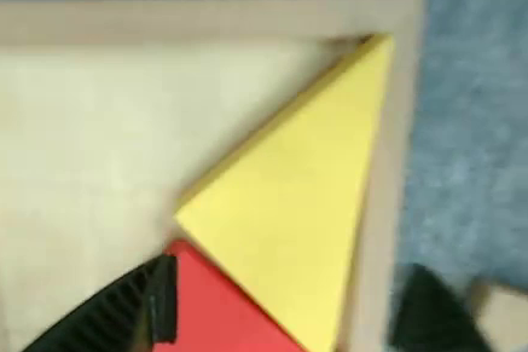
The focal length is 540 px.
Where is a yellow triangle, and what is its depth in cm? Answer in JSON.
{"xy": [274, 212], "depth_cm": 14.5}
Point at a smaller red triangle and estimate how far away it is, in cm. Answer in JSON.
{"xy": [231, 350], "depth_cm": 15.8}
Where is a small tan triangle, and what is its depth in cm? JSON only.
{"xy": [516, 319], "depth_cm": 16.3}
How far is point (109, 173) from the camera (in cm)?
14.5
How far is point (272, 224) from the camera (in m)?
0.146
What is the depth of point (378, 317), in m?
0.160
